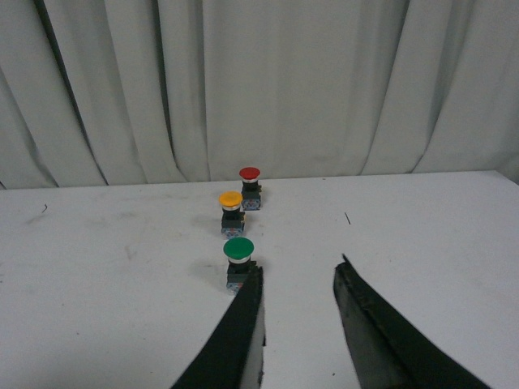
> Compared with 2 centimeters, is the green button at pixel (238, 247) narrower?
Nope.
> Which 3D move takes the yellow button at pixel (229, 198) to the green button at pixel (238, 247), stated as camera left/right, up/down and forward/back distances?
Right 2.1 centimeters, down 6.0 centimeters, back 11.0 centimeters.
